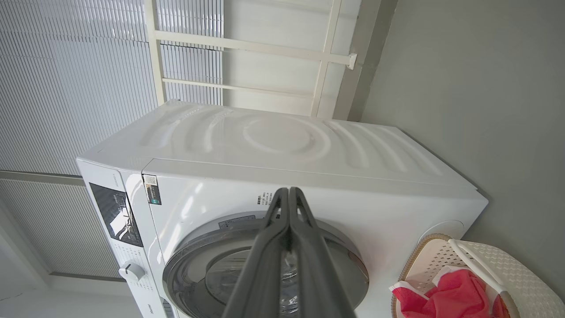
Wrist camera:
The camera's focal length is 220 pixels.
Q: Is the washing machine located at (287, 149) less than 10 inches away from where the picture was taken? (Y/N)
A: N
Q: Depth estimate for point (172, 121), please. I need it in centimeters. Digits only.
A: 63.4
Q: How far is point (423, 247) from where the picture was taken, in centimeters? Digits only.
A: 48.6
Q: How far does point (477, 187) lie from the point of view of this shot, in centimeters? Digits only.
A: 51.1
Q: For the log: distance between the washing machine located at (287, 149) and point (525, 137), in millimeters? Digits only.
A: 500
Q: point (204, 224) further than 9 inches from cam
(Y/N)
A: Y
